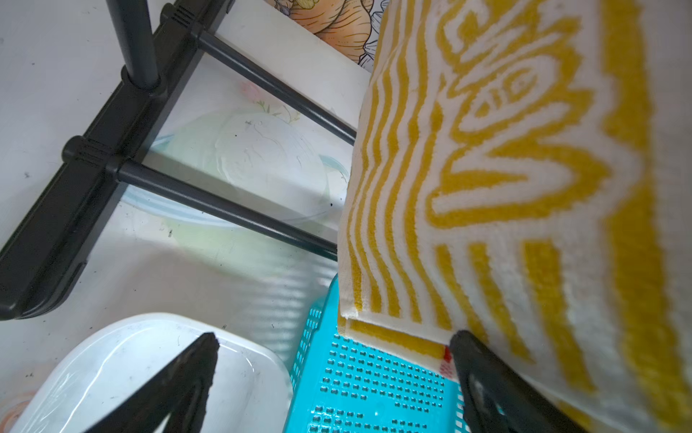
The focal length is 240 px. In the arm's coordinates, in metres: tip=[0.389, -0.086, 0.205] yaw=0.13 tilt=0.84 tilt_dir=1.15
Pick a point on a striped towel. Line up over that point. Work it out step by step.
Striped towel: pixel (532, 205)
Going straight down, the gripper lands at: (245, 295)
Gap right in the image ≈ 0.033 m
Gap up in the image ≈ 0.046 m
Image right, in the arm's axes = (cos(yaw), sin(yaw)) = (cos(0.13), sin(0.13)) = (0.992, 0.130)
Image up, in the arm's axes = (-sin(yaw), cos(yaw)) = (-0.130, 0.992)
Move = gap right × image right + gap up × image up = 0.033 × (0.992, 0.130) + 0.046 × (-0.130, 0.992) = (0.027, 0.050) m
Target = tip + move = (0.389, -0.086) + (0.027, 0.050) = (0.416, -0.036) m
Length of the move = √(0.027² + 0.050²) = 0.057 m
Lined up to begin with (within 0.02 m)? 0.057 ≥ 0.02, so no
